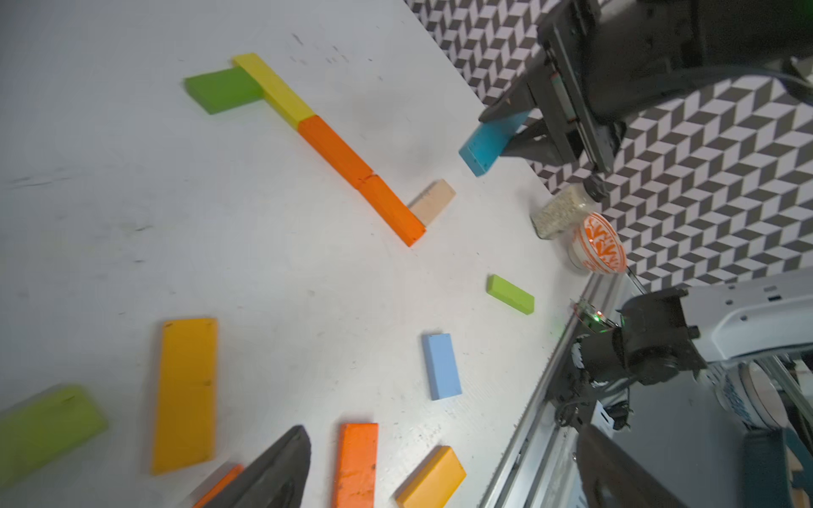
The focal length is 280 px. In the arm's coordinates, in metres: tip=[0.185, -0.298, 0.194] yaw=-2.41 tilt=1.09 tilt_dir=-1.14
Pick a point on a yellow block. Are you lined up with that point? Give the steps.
Yellow block: pixel (184, 422)
Spot straight below the gripper: (322, 442)
Error right in the image ≈ -0.090 m
Error up in the image ≈ 0.010 m
Image right, in the arm's axes = (cos(yaw), sin(yaw)) = (cos(-2.41), sin(-2.41)) = (-0.744, -0.668)
Image up, in the arm's axes = (-sin(yaw), cos(yaw)) = (0.668, -0.744)
Move = error right * image right + error up * image up = -0.090 * (-0.744, -0.668) + 0.010 * (0.668, -0.744) = (0.074, 0.053) m
Target = tip + move = (0.185, -0.298) + (0.074, 0.053) = (0.259, -0.245) m
Distance to move = sqrt(0.074^2 + 0.053^2) = 0.091 m
Lined up (within 0.02 m)? 0.091 >= 0.02, so no
